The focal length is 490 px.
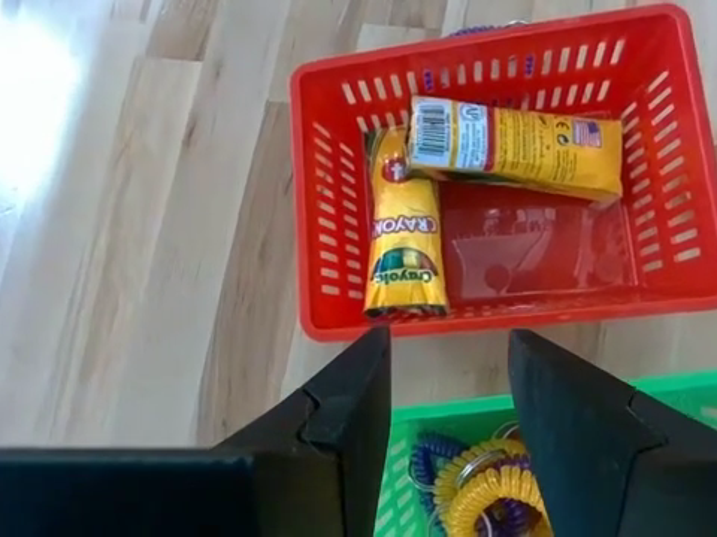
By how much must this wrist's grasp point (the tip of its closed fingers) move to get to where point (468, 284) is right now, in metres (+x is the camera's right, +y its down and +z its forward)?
(0.031, -0.013, 0.114)

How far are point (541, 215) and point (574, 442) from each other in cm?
16.3

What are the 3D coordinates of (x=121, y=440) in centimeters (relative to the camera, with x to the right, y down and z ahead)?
(-12.1, 8.9, 25.8)

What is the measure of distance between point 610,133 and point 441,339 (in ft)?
0.390

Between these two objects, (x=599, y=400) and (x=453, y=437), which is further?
(x=453, y=437)

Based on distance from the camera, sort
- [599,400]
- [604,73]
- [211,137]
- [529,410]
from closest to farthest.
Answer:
[599,400] < [529,410] < [604,73] < [211,137]

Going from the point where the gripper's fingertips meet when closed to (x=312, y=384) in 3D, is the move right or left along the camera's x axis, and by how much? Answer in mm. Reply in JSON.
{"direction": "left", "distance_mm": 28}

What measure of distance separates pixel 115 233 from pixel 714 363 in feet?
0.999

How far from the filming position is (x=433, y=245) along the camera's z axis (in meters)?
0.193

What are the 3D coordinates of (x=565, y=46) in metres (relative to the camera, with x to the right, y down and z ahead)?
(0.082, -0.088, 0.185)

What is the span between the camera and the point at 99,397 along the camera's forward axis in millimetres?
265

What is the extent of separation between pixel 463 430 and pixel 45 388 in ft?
0.734

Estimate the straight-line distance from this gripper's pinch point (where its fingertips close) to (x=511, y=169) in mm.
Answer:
117

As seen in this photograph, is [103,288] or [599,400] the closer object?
[599,400]

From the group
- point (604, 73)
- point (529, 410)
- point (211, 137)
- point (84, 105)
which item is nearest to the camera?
point (529, 410)

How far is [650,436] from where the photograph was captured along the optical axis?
0.057 metres

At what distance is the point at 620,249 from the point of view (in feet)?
0.681

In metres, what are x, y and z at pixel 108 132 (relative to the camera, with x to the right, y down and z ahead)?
(-0.142, -0.078, 0.290)

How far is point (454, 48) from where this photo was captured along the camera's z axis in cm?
18.7

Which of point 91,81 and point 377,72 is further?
point 91,81

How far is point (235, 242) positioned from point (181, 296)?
0.040m

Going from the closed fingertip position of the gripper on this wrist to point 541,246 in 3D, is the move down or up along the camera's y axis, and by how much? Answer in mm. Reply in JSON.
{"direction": "up", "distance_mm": 30}

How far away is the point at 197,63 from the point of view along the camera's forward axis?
28.2 cm

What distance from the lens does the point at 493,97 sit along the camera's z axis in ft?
0.700

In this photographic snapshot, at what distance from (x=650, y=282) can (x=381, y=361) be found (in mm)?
157

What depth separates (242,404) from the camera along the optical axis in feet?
0.803

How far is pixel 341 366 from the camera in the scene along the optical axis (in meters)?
0.085
